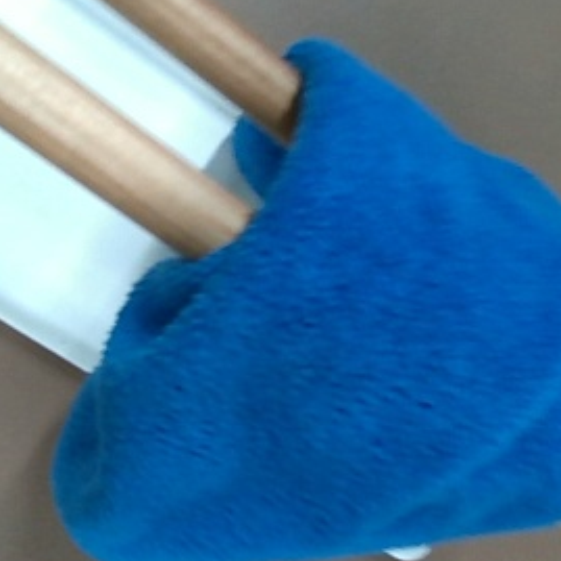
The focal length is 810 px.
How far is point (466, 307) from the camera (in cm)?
14.6
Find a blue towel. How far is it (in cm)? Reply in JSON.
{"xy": [382, 372], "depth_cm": 13.9}
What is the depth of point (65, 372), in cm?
26.9
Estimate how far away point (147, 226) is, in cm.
14.6
